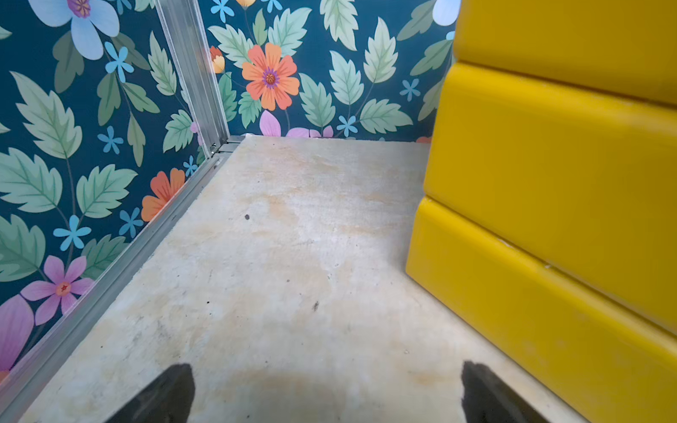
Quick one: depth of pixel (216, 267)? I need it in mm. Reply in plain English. Close to 254 mm.
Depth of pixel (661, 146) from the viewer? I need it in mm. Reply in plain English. Close to 99 mm.
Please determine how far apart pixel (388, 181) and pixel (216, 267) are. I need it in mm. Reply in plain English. approx 210 mm
